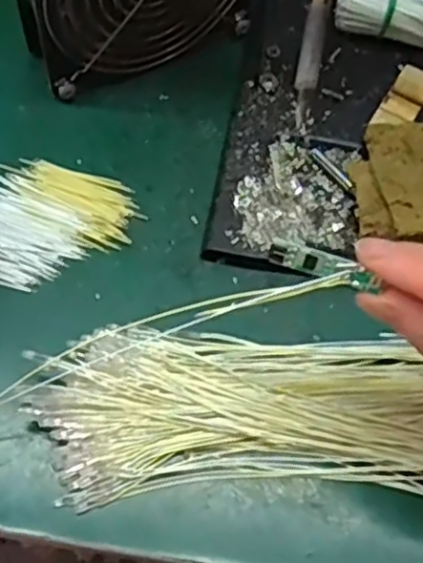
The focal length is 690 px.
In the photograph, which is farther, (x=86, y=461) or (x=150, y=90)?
(x=150, y=90)

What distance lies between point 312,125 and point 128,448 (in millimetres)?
182

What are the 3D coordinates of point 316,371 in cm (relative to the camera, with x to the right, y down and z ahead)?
(4.3, 3.7, 29.6)

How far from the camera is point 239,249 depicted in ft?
1.034

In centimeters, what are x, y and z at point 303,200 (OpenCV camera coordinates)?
(4.4, -3.9, 33.2)

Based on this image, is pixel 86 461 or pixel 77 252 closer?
pixel 86 461

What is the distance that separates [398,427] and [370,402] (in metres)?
0.014

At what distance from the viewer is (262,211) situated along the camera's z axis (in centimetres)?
32.4

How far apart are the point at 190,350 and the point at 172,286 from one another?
1.52 inches

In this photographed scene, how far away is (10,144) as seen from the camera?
1.132 ft

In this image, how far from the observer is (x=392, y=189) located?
0.318 m

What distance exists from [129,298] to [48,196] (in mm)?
66

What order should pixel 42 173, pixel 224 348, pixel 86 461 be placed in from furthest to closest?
pixel 42 173 → pixel 224 348 → pixel 86 461

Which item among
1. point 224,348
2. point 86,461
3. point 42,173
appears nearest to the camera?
point 86,461

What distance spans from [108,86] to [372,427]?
217 mm

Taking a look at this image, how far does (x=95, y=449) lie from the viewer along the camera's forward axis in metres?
0.271

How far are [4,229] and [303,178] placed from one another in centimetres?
14.6

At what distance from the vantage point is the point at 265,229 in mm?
321

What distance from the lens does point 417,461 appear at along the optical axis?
0.288m

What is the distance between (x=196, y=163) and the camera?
0.346m

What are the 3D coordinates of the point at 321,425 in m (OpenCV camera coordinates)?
(0.043, 0.057, 0.284)

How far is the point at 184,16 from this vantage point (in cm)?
34.5

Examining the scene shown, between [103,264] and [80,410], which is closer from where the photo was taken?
[80,410]
